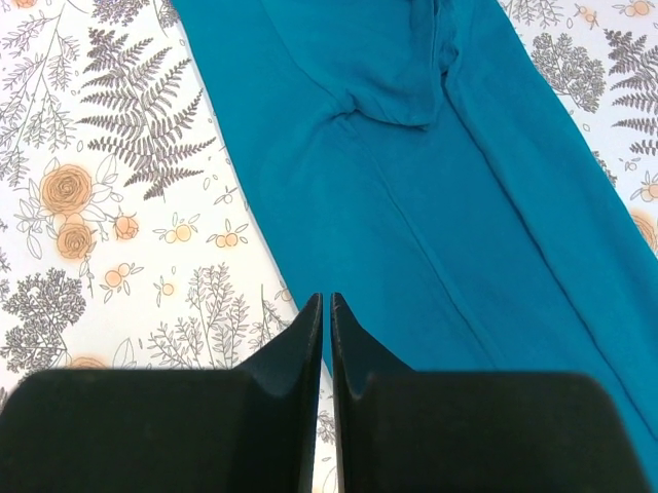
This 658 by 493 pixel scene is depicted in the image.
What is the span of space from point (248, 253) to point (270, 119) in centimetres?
10.0

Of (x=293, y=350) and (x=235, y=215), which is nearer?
(x=293, y=350)

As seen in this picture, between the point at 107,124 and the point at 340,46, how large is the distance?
19.3 cm

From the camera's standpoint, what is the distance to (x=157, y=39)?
0.325 metres

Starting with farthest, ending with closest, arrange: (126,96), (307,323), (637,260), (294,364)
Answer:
(126,96) → (637,260) → (307,323) → (294,364)

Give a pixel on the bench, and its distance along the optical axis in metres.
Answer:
[123, 257], 0.297 metres

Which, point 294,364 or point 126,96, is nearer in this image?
point 294,364

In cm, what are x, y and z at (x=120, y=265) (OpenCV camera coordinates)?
(-15.4, 1.1, 29.6)

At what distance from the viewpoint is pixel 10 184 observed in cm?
30.7

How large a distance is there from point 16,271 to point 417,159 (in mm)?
310

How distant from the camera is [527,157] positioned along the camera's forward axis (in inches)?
11.87

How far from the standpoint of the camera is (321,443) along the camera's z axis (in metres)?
0.275

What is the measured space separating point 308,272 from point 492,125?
0.179 meters

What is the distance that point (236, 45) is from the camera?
313 mm

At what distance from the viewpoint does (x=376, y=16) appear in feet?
1.044

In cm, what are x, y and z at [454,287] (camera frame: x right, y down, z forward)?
(8.9, 2.6, 28.8)

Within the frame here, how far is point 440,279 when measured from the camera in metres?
0.288

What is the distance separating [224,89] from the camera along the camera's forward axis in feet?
0.998
